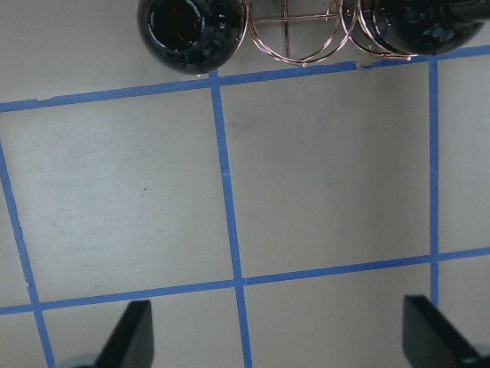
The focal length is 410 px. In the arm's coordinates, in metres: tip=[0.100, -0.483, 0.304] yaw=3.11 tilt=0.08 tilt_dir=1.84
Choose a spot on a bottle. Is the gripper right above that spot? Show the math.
Bottle: pixel (192, 12)
Where the gripper would land: (249, 161)
Gap right in the picture ≈ -0.032 m
Gap up in the picture ≈ 0.117 m
Picture right, in the arm's axes = (cos(yaw), sin(yaw)) = (cos(3.11), sin(3.11)) = (-1.000, 0.032)
Picture up, in the arm's axes = (-sin(yaw), cos(yaw)) = (-0.032, -1.000)
Move = gap right * picture right + gap up * picture up = -0.032 * (-1.000, 0.032) + 0.117 * (-0.032, -1.000) = (0.028, -0.118) m
New position = tip + move = (0.100, -0.483) + (0.028, -0.118) = (0.128, -0.601) m
Distance to move = sqrt(0.028^2 + (-0.118)^2) = 0.121 m
Lined up (within 0.02 m)? 0.121 >= 0.02, so no
